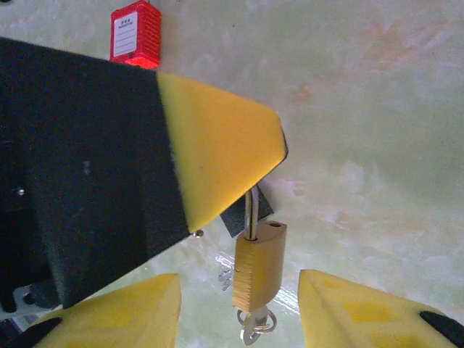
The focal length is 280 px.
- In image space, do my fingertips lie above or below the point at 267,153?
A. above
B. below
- B.
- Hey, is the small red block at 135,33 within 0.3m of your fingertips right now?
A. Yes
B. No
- A.
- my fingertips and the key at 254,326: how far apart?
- 1.7cm
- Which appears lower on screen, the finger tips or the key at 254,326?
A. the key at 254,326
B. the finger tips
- A.
